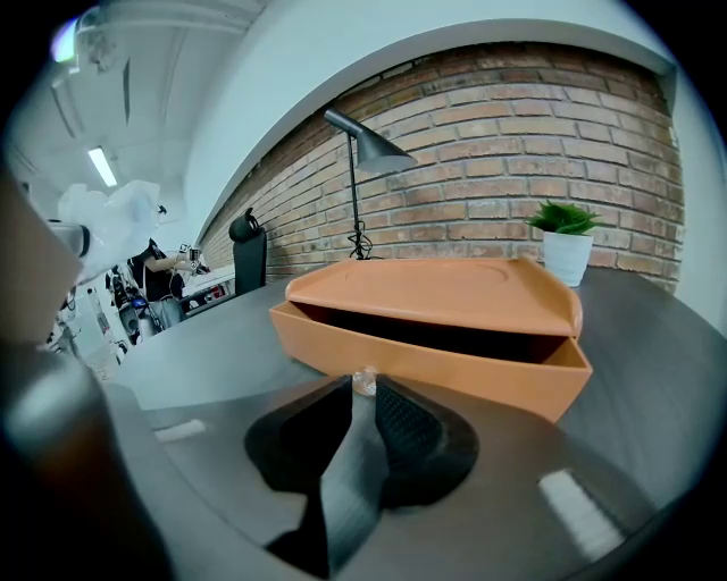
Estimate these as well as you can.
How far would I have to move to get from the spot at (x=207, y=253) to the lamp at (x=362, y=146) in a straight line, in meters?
3.740

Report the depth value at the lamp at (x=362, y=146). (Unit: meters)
0.365

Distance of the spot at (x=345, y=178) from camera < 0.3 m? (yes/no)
no

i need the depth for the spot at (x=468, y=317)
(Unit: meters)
0.100

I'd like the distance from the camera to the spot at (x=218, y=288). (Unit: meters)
1.459

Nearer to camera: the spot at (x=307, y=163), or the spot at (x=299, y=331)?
spot at (x=299, y=331)

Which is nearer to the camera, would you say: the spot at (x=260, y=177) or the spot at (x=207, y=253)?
spot at (x=260, y=177)

